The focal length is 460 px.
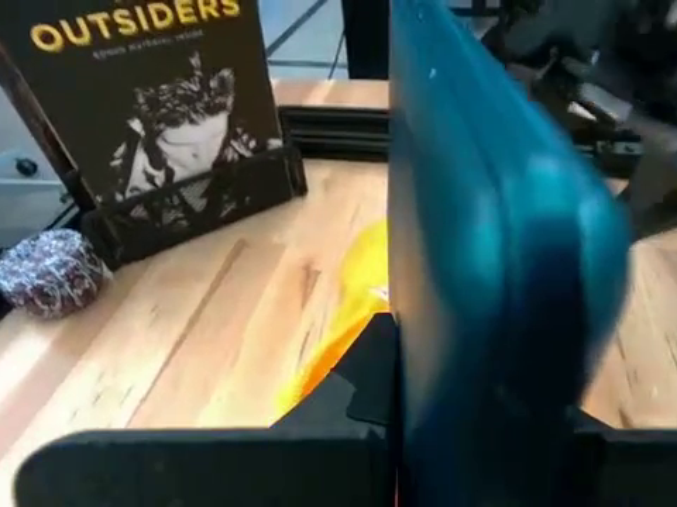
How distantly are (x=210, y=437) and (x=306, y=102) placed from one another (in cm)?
53.4

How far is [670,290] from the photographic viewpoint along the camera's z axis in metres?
0.29

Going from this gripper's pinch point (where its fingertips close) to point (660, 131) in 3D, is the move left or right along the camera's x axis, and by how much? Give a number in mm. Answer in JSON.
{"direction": "right", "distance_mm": 129}

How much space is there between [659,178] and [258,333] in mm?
245

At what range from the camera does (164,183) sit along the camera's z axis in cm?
34.2

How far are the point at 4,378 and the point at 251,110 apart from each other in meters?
0.24

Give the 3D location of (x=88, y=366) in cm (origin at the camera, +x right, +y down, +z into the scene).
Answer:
(-16.1, 7.4, 30.7)

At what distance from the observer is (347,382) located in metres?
0.07

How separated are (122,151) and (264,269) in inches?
4.90

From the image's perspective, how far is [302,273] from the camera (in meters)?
0.34

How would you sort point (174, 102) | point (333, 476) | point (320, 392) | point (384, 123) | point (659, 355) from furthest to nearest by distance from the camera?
point (384, 123) > point (174, 102) > point (659, 355) > point (320, 392) > point (333, 476)

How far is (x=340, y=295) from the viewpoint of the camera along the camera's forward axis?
317 mm

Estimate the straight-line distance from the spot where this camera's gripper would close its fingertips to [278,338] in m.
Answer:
0.21

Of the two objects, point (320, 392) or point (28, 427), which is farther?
point (28, 427)

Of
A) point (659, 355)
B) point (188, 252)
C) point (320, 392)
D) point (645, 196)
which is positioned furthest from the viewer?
point (188, 252)

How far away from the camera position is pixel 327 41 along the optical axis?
8.322ft

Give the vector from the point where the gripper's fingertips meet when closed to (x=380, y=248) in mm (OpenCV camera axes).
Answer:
(10, -24, 204)

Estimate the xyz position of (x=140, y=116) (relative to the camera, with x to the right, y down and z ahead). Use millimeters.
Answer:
(-126, -88, 303)

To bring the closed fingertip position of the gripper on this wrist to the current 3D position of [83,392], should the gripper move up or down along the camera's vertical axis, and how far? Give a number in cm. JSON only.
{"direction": "down", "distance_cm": 6.6}

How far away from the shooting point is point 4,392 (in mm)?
300

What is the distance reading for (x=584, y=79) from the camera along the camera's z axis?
24.0cm

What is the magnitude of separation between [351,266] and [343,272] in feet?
0.04

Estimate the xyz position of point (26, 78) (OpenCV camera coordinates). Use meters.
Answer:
(-0.172, -0.097, 0.265)

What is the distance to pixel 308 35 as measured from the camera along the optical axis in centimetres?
263.1

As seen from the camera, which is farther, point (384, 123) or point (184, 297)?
point (384, 123)

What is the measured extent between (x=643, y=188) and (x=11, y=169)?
7.033 ft

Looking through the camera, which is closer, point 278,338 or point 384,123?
point 278,338
